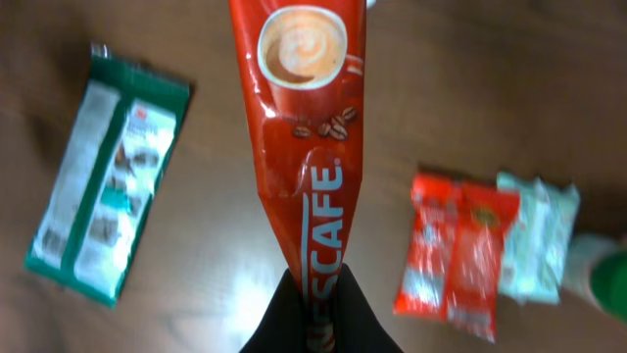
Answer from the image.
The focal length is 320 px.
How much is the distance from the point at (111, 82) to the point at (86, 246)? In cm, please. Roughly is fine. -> approximately 21 cm
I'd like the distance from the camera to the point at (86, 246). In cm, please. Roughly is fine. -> approximately 40 cm
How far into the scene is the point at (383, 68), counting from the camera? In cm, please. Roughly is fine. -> approximately 37 cm
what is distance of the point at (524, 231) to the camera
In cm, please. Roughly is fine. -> approximately 34 cm
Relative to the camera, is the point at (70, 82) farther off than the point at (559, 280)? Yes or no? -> yes
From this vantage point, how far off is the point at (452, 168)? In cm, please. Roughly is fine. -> approximately 37 cm
